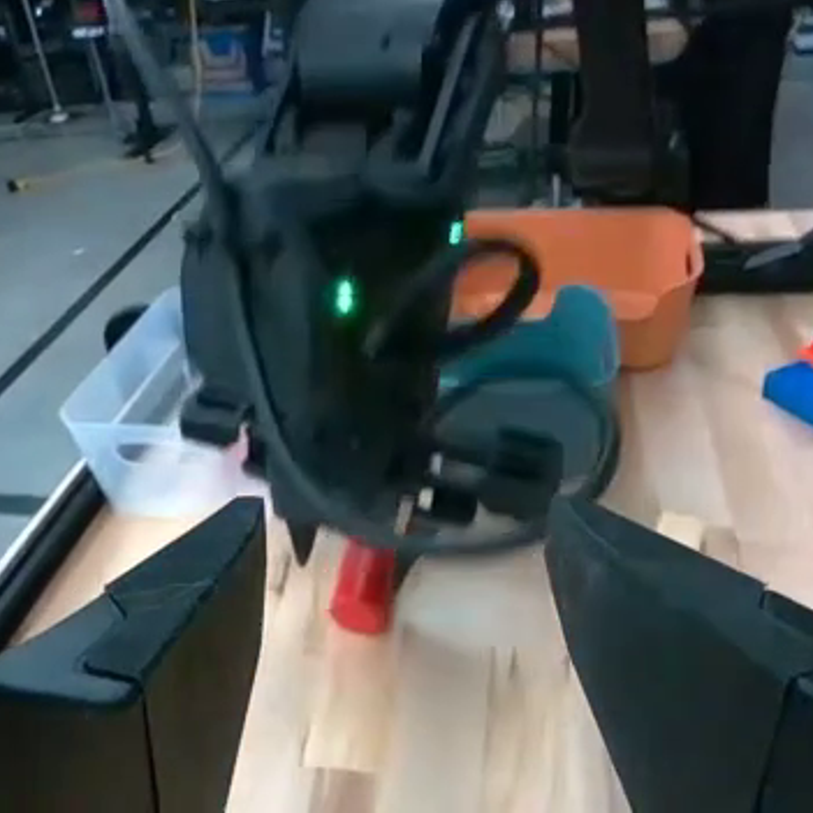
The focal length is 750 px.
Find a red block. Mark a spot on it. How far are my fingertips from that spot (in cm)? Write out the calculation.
Where the fingertips would meet: pixel (406, 535), depth ~ 11.0 cm
Red block: pixel (364, 587), depth ~ 40.2 cm
Ahead = object depth - fingertip depth = 40.2 - 11.0 = 29.2 cm
Right of the fingertips ~ 0.5 cm
Down from the fingertips ~ 7.9 cm
Straight-line distance = sqrt(ahead**2 + right**2 + down**2) = sqrt(29.2**2 + 0.5**2 + 7.9**2) = 30.3 cm
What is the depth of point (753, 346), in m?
0.586
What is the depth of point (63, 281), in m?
3.158
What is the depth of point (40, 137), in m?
5.058
